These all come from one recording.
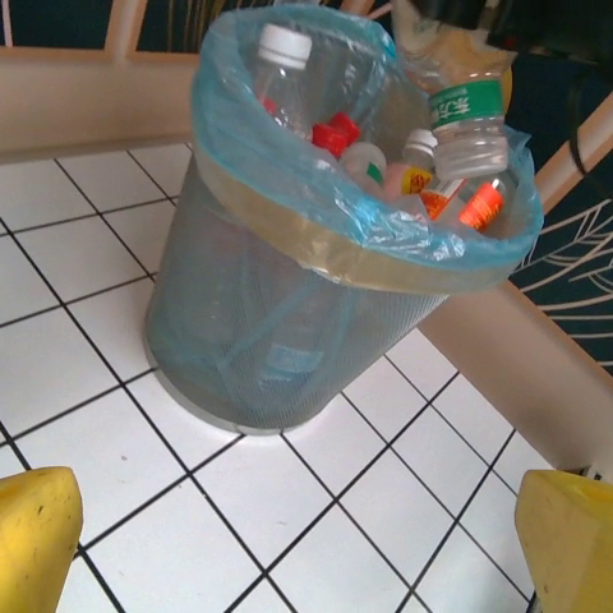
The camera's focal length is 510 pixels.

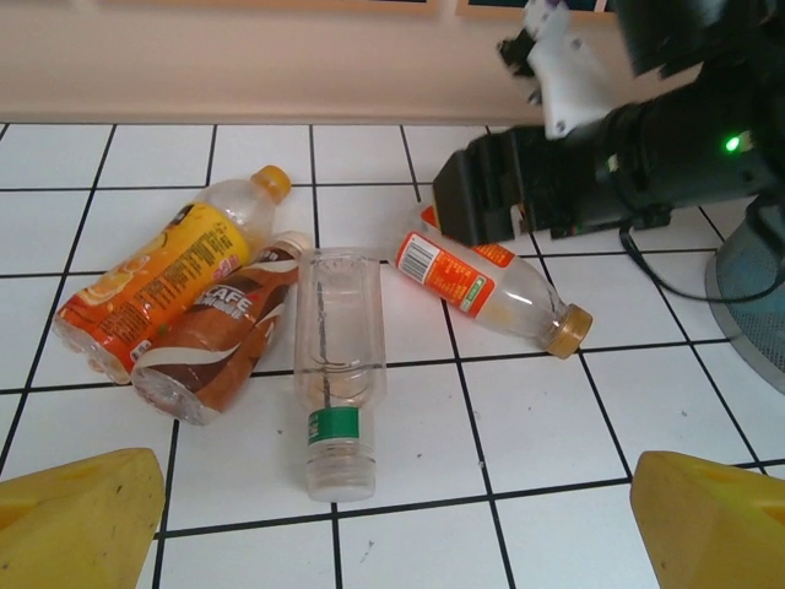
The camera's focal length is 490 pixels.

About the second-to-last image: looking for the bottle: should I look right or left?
Right.
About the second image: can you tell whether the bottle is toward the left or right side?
Left.
